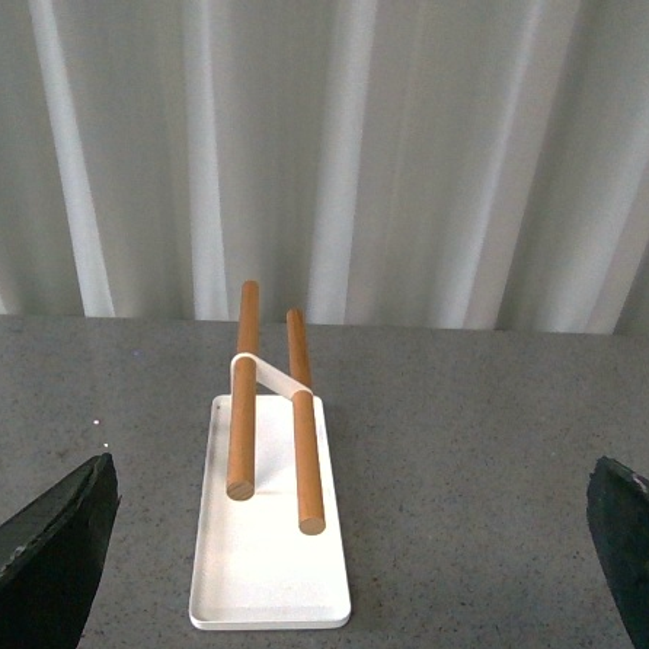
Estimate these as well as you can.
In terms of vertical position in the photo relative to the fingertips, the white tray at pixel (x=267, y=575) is further down.
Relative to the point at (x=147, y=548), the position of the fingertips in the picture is higher.
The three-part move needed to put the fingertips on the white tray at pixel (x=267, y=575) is 0.027 metres to the left, 0.264 metres down and 0.197 metres forward.
